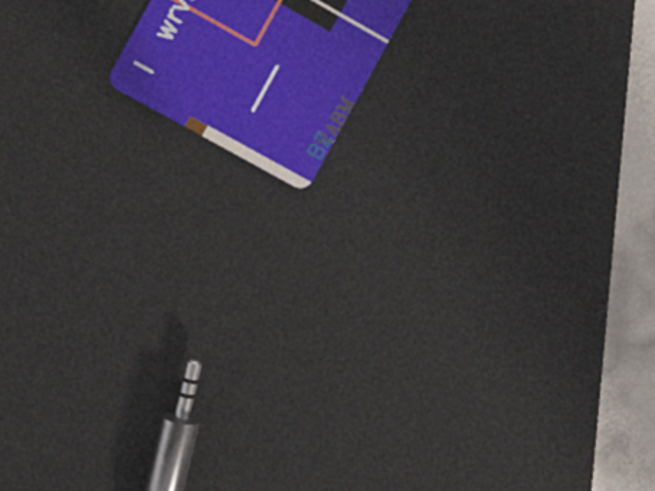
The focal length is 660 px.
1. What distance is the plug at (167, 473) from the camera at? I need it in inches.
6.1 inches
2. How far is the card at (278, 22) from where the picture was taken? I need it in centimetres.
16.2 centimetres
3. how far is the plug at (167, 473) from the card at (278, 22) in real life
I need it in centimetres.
10.9 centimetres
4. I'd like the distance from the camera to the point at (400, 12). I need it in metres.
0.163 metres
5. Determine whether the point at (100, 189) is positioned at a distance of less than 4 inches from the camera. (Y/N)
N
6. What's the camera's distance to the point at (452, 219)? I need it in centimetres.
16.4 centimetres
